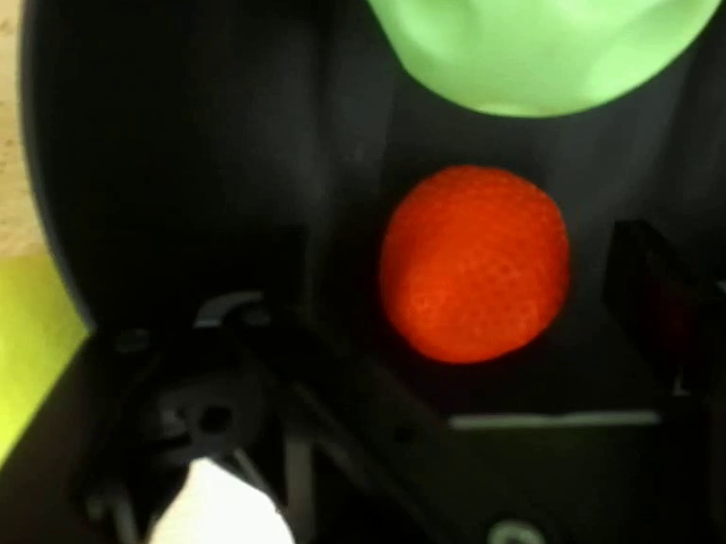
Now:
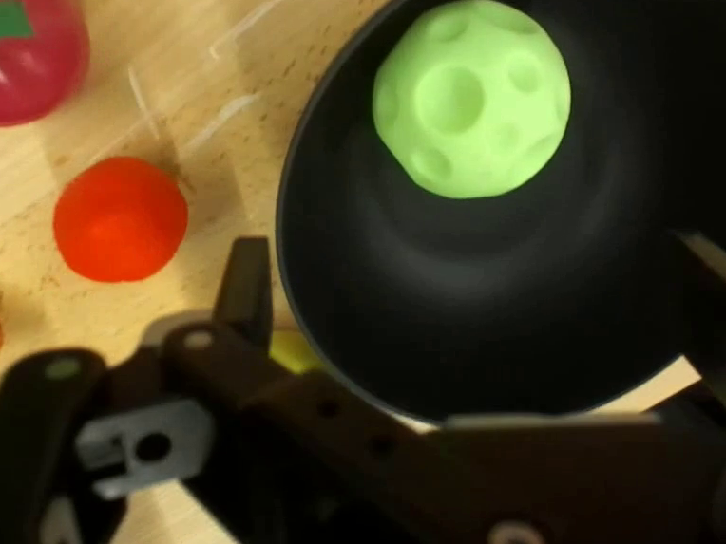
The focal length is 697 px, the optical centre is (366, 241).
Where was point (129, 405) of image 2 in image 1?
on the gripper
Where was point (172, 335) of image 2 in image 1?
on the gripper
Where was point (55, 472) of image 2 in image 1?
on the gripper
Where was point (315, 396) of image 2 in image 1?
on the gripper
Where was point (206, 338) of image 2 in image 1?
on the gripper
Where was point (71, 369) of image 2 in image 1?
on the gripper
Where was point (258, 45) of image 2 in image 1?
out of view
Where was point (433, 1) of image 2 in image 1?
out of view
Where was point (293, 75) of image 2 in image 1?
out of view
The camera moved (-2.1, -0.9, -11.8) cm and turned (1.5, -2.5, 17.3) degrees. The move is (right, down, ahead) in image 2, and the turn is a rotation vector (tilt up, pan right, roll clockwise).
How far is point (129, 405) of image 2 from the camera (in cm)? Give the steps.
In image 1: it moves with the camera, so can't triangulate
Depth by eye ≈ 10.0 cm
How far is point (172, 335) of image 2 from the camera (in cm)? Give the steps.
In image 1: it moves with the camera, so can't triangulate
Depth by eye ≈ 11.1 cm
